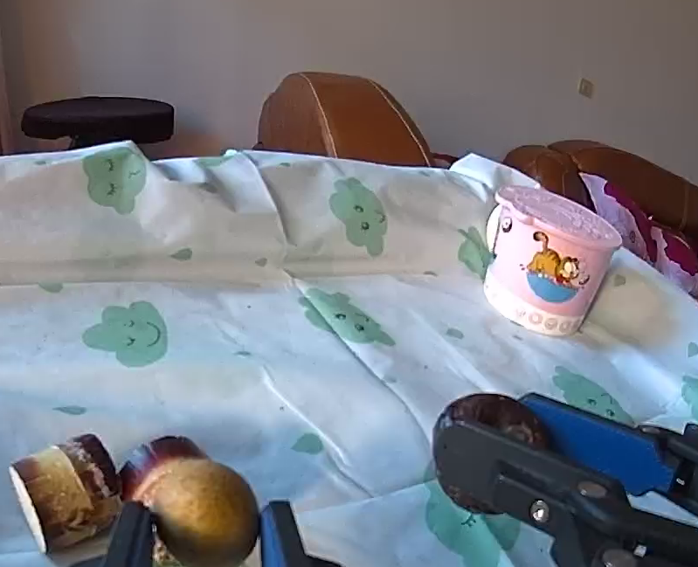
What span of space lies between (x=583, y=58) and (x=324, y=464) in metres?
2.875

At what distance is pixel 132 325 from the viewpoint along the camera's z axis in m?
0.264

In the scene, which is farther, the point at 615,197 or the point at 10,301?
the point at 615,197

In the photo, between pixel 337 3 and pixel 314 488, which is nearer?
pixel 314 488

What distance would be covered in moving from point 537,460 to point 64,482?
0.430 ft

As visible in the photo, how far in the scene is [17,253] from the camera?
10.76 inches

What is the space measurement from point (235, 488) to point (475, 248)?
373mm

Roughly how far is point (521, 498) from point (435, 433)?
37mm

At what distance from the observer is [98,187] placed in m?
0.318

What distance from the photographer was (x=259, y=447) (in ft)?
0.676

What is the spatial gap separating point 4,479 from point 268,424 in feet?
0.363

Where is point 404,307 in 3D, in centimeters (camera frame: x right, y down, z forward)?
(3.7, 1.5, 35.5)

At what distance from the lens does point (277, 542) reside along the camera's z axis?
0.094 metres

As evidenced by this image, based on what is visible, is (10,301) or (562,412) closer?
(562,412)

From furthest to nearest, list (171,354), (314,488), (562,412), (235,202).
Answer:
1. (235,202)
2. (171,354)
3. (314,488)
4. (562,412)

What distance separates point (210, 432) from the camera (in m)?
0.206

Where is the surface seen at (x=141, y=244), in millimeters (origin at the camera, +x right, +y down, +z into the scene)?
(-125, -27, 311)

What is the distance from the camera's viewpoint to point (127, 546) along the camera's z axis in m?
0.085

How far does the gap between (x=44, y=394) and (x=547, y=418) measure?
19.8 cm

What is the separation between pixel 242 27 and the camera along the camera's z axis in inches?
84.68

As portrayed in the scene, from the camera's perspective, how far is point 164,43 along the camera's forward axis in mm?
2106

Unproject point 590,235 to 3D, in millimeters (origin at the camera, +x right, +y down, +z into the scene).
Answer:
(173, -40, 352)

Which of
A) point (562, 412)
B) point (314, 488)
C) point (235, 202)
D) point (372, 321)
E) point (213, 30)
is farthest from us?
point (213, 30)
